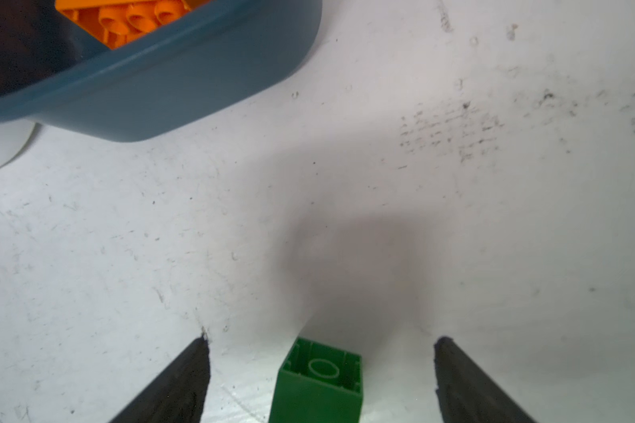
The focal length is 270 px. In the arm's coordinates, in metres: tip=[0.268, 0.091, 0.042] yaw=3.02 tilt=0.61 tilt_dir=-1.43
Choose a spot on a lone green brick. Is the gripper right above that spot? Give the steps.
Lone green brick: at (316, 393)
Where the gripper would land: (333, 320)
Gap right in the picture ≈ -0.002 m
Gap up in the picture ≈ -0.014 m
Picture right, in the arm's axes = (cos(yaw), sin(yaw)) = (cos(3.02), sin(3.02)) = (-0.993, 0.121)
Picture up, in the arm's axes = (-sin(yaw), cos(yaw)) = (-0.121, -0.993)
Move = gap right · picture right + gap up · picture up = -0.002 · (-0.993, 0.121) + (-0.014) · (-0.121, -0.993) = (0.004, 0.014) m
Goal = tip + move = (0.268, 0.091) + (0.004, 0.014) = (0.272, 0.105) m
Length of the move = √(0.004² + 0.014²) = 0.015 m
Lined up (within 0.02 m)? 0.015 < 0.02, so yes
